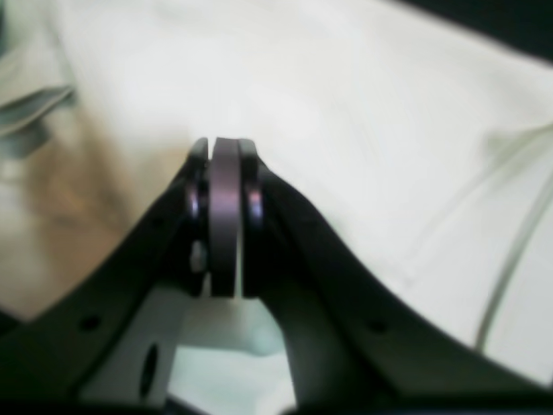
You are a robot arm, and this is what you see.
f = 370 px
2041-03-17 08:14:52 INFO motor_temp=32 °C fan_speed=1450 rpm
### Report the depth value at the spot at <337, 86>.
18.2 cm

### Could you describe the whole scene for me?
A black gripper reaches up from the bottom of the view over a blurry, whitish expanse that looks like fabric. There are tan patches on the left, a pale greenish-blue area near the bottom and thin greyish-green lines on the right. Dark areas show at the upper right and along the bottom.

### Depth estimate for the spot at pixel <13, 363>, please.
4.7 cm

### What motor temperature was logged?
The logged motor temperature was 32 °C.

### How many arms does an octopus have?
An octopus has eight arms.

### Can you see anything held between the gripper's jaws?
No object is clearly visible there.

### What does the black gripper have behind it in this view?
The black gripper is in front of a pale, whitish expanse that looks like fabric.

